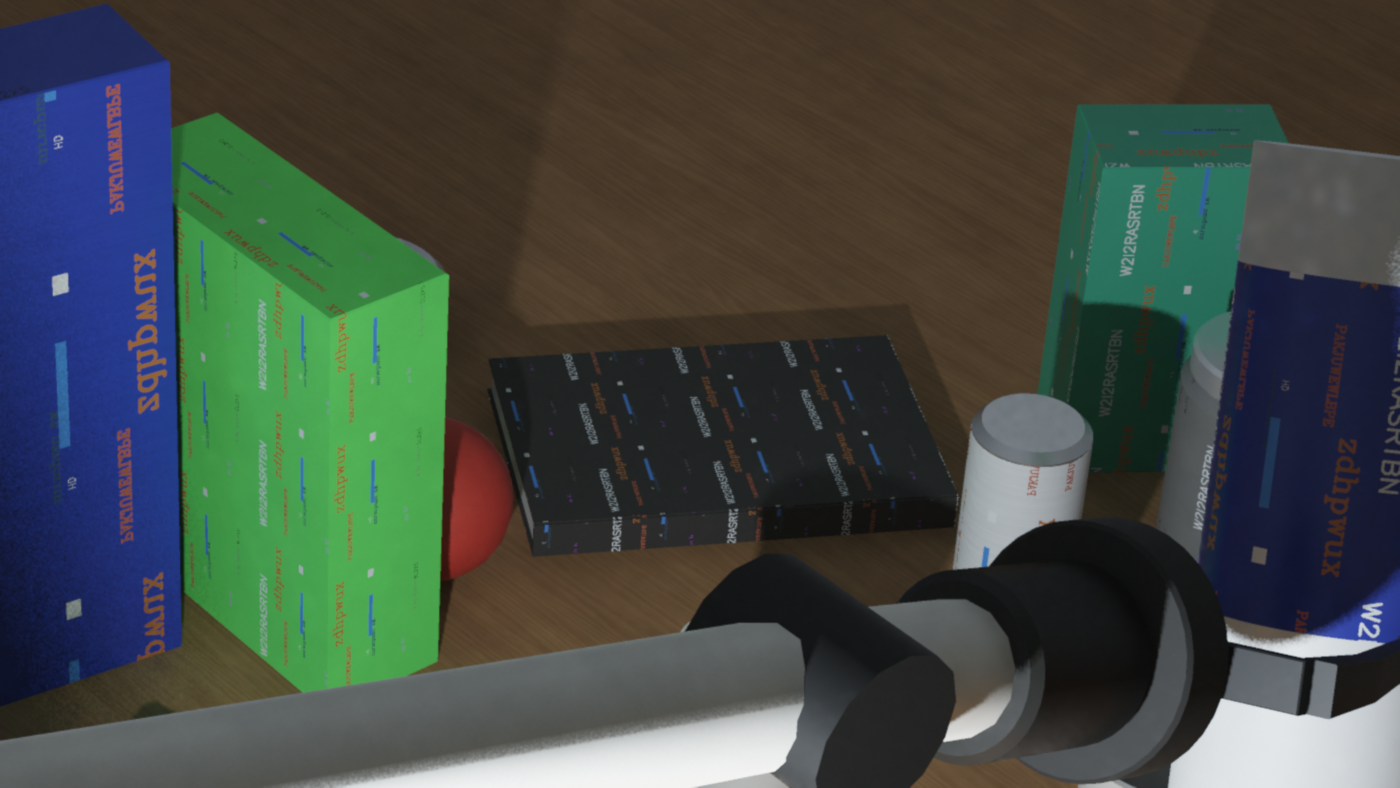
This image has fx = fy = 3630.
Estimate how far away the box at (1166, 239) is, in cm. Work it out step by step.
Actual span ≈ 18.4 cm
Edges: (1134, 471), (1185, 104)
Span in the image = √((1185 − 1134)² + (471 − 104)²) = 371 px
Depth = focal length × actual span / span in the image = 3630 × 18.4 / 371 = 180.0 cm
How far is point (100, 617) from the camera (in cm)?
158.6
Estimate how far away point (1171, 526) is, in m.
1.694
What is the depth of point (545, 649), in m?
1.638
